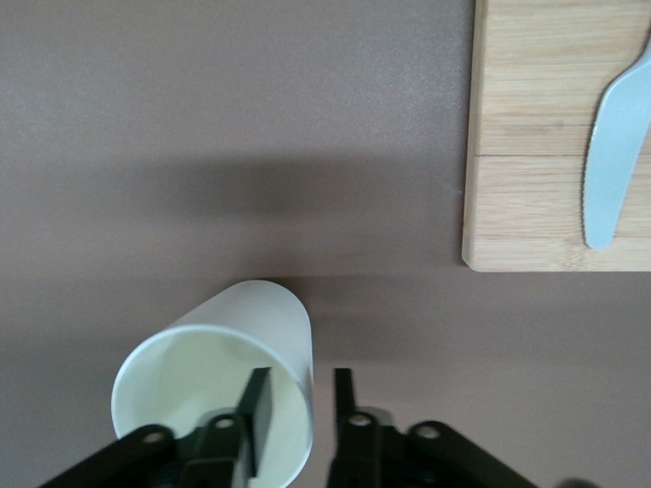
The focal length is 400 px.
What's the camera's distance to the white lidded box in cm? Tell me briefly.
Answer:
I don't see the white lidded box anywhere in the frame.
